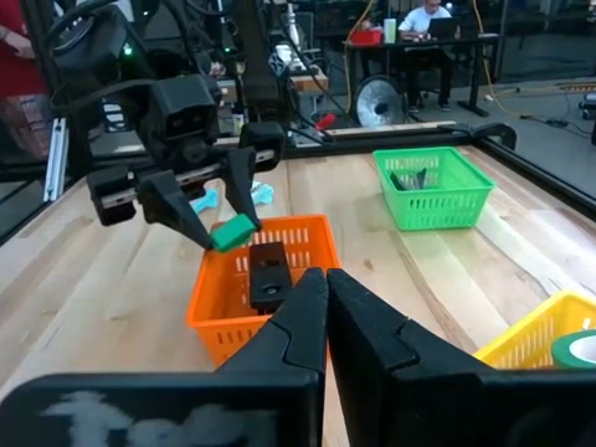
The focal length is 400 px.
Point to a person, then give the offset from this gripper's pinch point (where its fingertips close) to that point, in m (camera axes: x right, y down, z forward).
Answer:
(427, 19), offset (0.918, -1.479, 2.772)

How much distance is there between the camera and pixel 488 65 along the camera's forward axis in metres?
3.628

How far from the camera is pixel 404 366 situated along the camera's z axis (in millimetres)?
60

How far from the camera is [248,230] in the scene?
31.4 cm

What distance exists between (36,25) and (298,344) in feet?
2.467

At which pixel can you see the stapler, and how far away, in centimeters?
[268,276], 33.5 centimeters

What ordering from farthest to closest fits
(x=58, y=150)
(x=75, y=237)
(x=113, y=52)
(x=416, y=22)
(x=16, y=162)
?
(x=416, y=22) → (x=16, y=162) → (x=58, y=150) → (x=75, y=237) → (x=113, y=52)

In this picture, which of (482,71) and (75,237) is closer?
(75,237)

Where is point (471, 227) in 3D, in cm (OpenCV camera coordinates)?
(20.2, 0.5, 47.1)

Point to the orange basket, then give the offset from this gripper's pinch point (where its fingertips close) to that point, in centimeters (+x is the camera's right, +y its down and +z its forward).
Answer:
(225, 296), offset (-7.2, 4.3, 23.3)

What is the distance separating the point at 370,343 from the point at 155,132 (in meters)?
0.283

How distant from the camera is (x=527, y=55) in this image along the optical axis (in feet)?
11.762

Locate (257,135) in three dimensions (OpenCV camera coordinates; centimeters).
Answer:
(-3.6, -7.7, 35.7)

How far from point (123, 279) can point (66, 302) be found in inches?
2.18

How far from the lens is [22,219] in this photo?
565 mm

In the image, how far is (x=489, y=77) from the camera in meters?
3.669

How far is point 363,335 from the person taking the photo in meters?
0.072

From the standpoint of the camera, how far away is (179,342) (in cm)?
33.4

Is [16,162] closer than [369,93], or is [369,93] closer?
[16,162]

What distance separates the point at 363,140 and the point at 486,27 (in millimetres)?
3451
